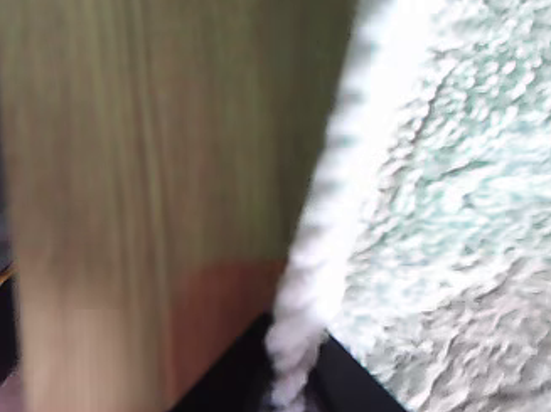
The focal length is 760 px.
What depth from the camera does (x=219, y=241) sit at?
0.138 m

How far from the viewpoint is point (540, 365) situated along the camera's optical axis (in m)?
0.139

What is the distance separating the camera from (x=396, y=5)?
132mm

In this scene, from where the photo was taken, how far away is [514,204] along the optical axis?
0.447 ft

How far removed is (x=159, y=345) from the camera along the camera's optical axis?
0.456 feet

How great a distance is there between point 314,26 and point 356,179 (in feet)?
0.093

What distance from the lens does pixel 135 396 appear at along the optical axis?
5.51 inches

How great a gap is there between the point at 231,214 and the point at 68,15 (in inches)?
1.82

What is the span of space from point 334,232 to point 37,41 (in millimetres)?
63

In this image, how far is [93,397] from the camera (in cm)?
14.0

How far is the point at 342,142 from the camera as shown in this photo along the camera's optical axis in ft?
0.442

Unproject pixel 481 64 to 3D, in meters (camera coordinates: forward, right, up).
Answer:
(0.134, 0.036, 0.025)

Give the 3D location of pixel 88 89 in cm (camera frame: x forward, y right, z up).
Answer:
(13.7, -3.4, 2.1)

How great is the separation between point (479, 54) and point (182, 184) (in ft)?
0.188

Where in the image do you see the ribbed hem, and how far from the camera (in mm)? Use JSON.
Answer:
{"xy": [400, 59], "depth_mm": 133}
